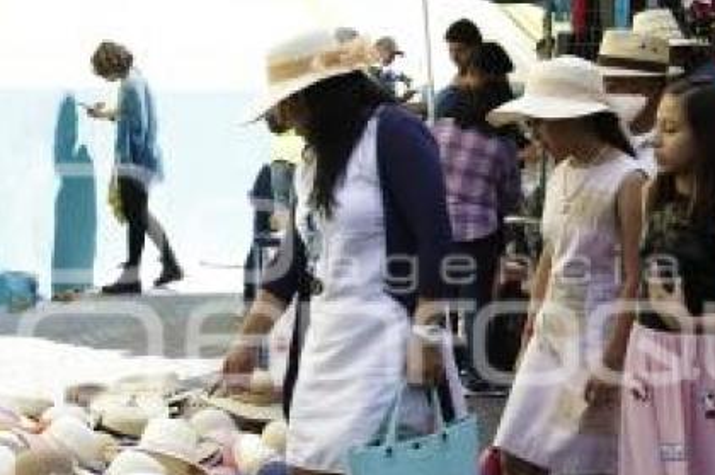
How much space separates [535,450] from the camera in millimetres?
5256

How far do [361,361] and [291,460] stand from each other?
0.33m

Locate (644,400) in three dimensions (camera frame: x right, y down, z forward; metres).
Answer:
(0.73, 0.42, 4.74)

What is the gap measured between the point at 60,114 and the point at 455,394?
8626 millimetres

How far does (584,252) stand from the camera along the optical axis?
5255 mm

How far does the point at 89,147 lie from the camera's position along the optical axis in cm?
1351

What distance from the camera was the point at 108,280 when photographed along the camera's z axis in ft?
45.0

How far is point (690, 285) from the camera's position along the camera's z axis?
467 cm

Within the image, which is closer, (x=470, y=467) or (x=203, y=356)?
(x=470, y=467)

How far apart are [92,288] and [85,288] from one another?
0.22 feet

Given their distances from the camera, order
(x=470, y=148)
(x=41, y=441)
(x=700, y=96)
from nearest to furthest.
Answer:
(x=700, y=96), (x=41, y=441), (x=470, y=148)

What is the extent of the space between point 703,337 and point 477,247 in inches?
169

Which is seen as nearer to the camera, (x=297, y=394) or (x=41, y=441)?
(x=297, y=394)

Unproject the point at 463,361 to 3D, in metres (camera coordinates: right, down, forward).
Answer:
(0.54, 0.63, 9.45)

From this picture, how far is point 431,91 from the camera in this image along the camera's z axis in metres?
10.7

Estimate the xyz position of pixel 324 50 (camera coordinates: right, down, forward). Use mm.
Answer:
(-85, -478, 4777)

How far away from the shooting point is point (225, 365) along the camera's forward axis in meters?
5.37

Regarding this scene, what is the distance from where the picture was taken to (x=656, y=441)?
4694 millimetres

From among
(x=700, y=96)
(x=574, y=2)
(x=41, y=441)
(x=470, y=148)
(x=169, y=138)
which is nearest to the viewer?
(x=700, y=96)

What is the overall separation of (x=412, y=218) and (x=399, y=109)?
1.02 ft

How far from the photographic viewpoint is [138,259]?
13650 mm

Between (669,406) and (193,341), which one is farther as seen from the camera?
(193,341)

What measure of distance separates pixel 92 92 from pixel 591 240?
8.70 meters
